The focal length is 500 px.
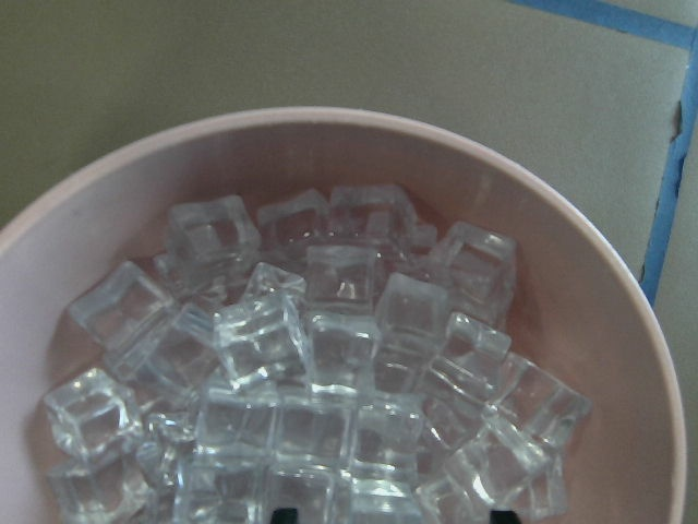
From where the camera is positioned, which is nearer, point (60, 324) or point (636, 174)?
point (60, 324)

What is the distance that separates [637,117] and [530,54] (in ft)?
0.193

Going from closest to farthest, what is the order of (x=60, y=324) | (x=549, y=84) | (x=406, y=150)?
(x=406, y=150)
(x=60, y=324)
(x=549, y=84)

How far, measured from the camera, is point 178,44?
0.663 feet

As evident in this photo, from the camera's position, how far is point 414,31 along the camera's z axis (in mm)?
214

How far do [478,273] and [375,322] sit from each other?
3.7 cm

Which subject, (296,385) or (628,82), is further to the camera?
(628,82)

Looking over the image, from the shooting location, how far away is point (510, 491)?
0.168m

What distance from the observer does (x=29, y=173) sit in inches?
7.85

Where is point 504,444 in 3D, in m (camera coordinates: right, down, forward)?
(0.051, 0.061, 0.167)

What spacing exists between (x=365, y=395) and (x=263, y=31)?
14.9 centimetres

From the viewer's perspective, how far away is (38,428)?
160 mm

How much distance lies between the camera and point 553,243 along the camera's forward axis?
0.463ft

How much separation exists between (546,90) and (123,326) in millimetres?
197

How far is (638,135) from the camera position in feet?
0.760

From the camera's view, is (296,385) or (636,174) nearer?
(296,385)

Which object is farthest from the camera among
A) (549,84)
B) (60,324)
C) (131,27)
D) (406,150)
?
(549,84)

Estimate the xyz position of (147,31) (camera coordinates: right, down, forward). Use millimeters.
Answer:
(-81, -91, 200)

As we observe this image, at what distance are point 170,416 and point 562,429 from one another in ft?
0.428

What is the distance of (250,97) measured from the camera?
0.208 metres

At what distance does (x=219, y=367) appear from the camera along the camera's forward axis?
165mm

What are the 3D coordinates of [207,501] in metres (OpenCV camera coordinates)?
(-0.046, 0.077, 0.161)

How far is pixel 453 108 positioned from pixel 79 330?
6.62 inches
